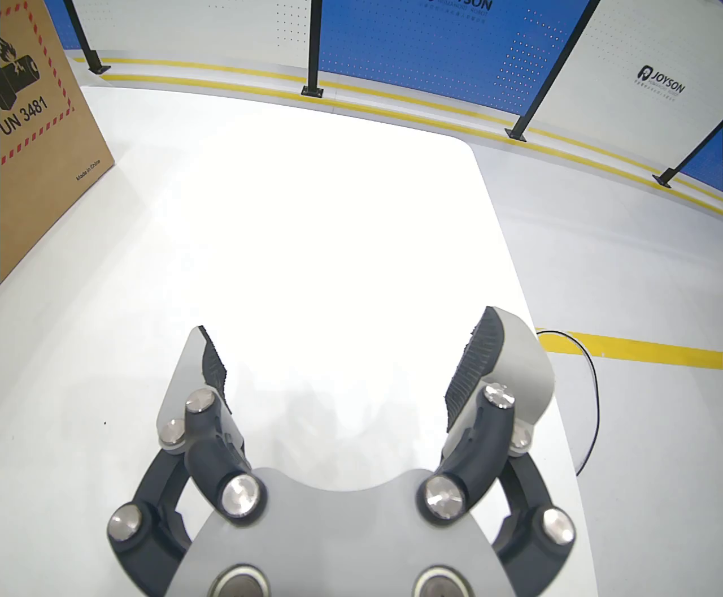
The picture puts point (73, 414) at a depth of 16 cm.
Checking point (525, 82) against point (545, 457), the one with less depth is point (545, 457).
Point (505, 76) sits 167 cm from the camera.
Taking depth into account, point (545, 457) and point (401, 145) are 39 cm apart.
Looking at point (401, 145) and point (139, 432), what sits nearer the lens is point (139, 432).
